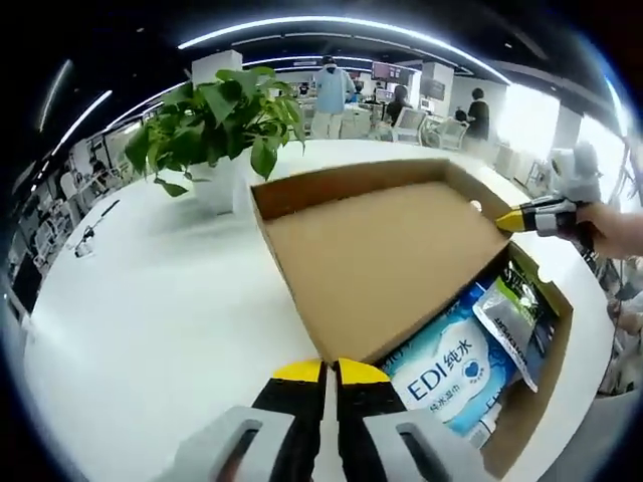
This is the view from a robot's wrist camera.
Q1. What depth does the camera see the spot at pixel (x=432, y=210) at? Use a full sentence.
A1. Seen from the camera, the spot at pixel (x=432, y=210) lies at a depth of 23.7 centimetres.

Q2. If you measured from the camera, would the spot at pixel (x=380, y=266) or the spot at pixel (x=404, y=145) be closer? Use a full sentence.
A2. Of the spot at pixel (x=380, y=266) and the spot at pixel (x=404, y=145), the lower depth value goes to the spot at pixel (x=380, y=266).

Q3. From this vantage point, how far off is the spot at pixel (x=366, y=255)? Use a full sentence.
A3. In this image, the depth of the spot at pixel (x=366, y=255) is roughly 18.5 centimetres.

Q4. Check whether the distance from the camera to the spot at pixel (x=414, y=282) exceeds 40 centimetres.
A4. no

Q5. Please report the distance between the lens and the spot at pixel (x=370, y=230). Use a full sentence.
A5. The distance from the camera to the spot at pixel (x=370, y=230) is 20.4 centimetres.

Q6. Not the pixel distance, the real one: how far is the spot at pixel (x=404, y=145) from the spot at pixel (x=432, y=210)? Use a full sentence.
A6. Between the spot at pixel (x=404, y=145) and the spot at pixel (x=432, y=210), the distance is 80.8 centimetres.

